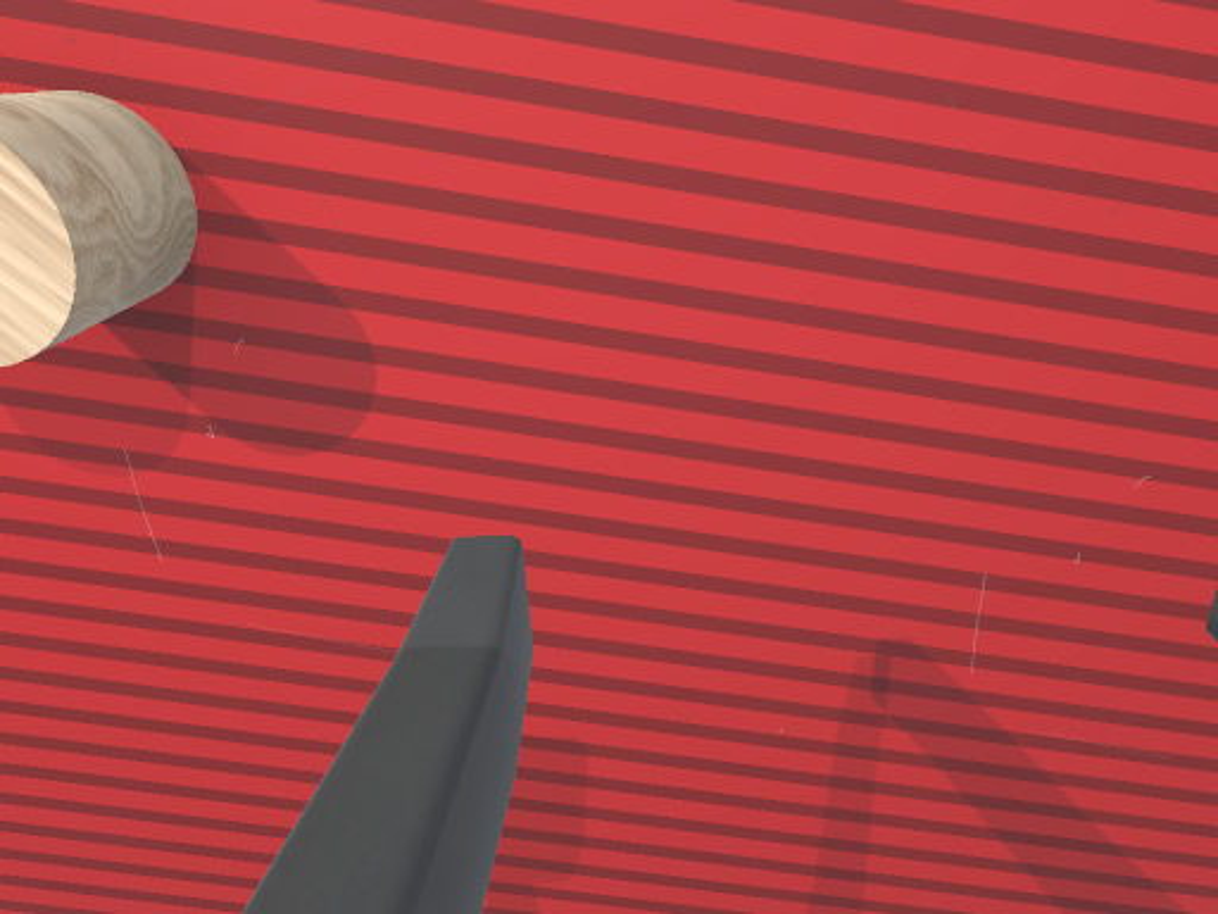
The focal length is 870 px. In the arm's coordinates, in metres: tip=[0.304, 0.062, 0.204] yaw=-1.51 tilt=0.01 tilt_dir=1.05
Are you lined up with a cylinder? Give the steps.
Cylinder: pixel (84, 215)
Spot straight below the gripper: (759, 342)
Gap right in the picture ≈ -0.136 m
Gap up in the picture ≈ 0.044 m
Picture right, in the arm's axes = (cos(yaw), sin(yaw)) = (cos(-1.51), sin(-1.51)) = (0.061, -0.998)
Picture up, in the arm's axes = (-sin(yaw), cos(yaw)) = (0.998, 0.061)
Move = gap right · picture right + gap up · picture up = -0.136 · (0.061, -0.998) + 0.044 · (0.998, 0.061) = (0.036, 0.138) m
Target = tip + move = (0.304, 0.062) + (0.036, 0.138) = (0.340, 0.200) m
Distance to move = √(0.036² + 0.138²) = 0.143 m
Lined up (within 0.02 m)? 0.143 ≥ 0.02, so no
